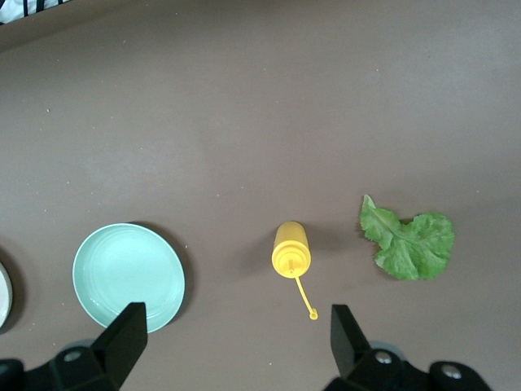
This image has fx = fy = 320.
Should a gripper that must stay clear of the yellow squeeze bottle near x=291, y=256 avoid moving right from the green lettuce leaf, as seen by the camera? No.
To tap the green lettuce leaf on the edge farthest from the gripper, which edge should the gripper aim for, left or right as seen by the camera? Right.
